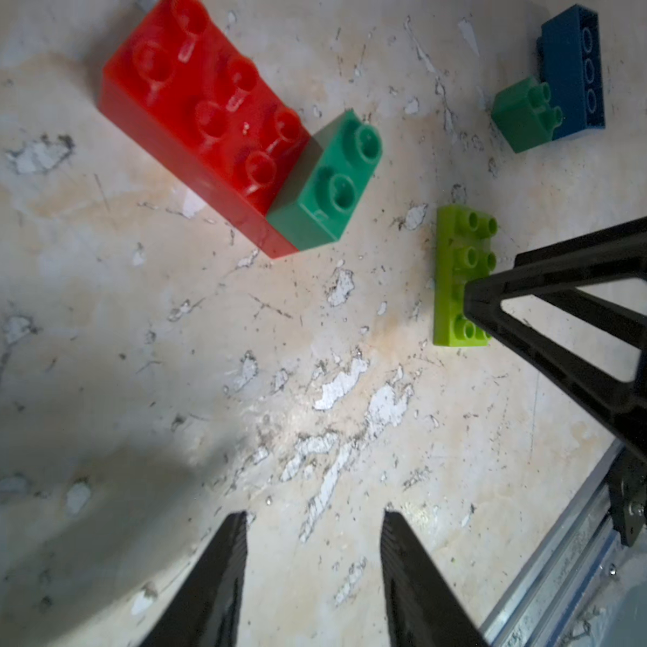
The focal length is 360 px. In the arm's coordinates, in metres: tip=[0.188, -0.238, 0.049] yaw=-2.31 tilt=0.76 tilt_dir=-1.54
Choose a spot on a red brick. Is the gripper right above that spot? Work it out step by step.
Red brick: at (200, 111)
Spot straight below the gripper: (257, 481)
Offset right in the image ≈ -0.029 m
Offset up in the image ≈ 0.101 m
Image right, in the arm's axes = (cos(yaw), sin(yaw)) = (cos(-2.31), sin(-2.31)) = (-0.674, -0.739)
Image up, in the arm's axes = (-sin(yaw), cos(yaw)) = (0.739, -0.674)
Move = offset right * image right + offset up * image up = -0.029 * (-0.674, -0.739) + 0.101 * (0.739, -0.674) = (0.094, -0.047) m
Goal = tip + move = (0.188, -0.238) + (0.094, -0.047) = (0.282, -0.285) m
Length of the move = sqrt(0.094^2 + (-0.047)^2) = 0.105 m
Lined up (within 0.02 m)? 0.105 >= 0.02, so no
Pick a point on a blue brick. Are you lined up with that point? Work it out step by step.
Blue brick: at (572, 74)
Spot straight below the gripper: (257, 481)
Offset right in the image ≈ 0.194 m
Offset up in the image ≈ 0.197 m
Image right, in the arm's axes = (cos(yaw), sin(yaw)) = (cos(-2.31), sin(-2.31)) = (-0.674, -0.739)
Image up, in the arm's axes = (-sin(yaw), cos(yaw)) = (0.739, -0.674)
Move = offset right * image right + offset up * image up = 0.194 * (-0.674, -0.739) + 0.197 * (0.739, -0.674) = (0.015, -0.276) m
Goal = tip + move = (0.188, -0.238) + (0.015, -0.276) = (0.203, -0.514) m
Length of the move = sqrt(0.015^2 + (-0.276)^2) = 0.276 m
Lined up (within 0.02 m)? 0.276 >= 0.02, so no
